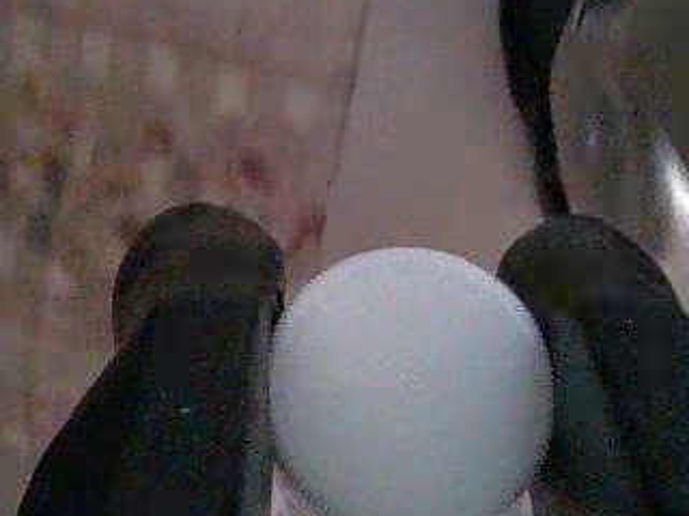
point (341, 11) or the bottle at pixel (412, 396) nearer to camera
The bottle at pixel (412, 396)
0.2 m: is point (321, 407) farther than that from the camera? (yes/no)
No
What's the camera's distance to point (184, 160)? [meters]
Roughly 0.642 m
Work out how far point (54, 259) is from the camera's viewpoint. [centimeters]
Roughly 68.6 cm
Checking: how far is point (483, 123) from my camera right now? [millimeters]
Roughly 596 mm
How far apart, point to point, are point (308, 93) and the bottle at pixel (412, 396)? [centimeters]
Roughly 54.6 cm
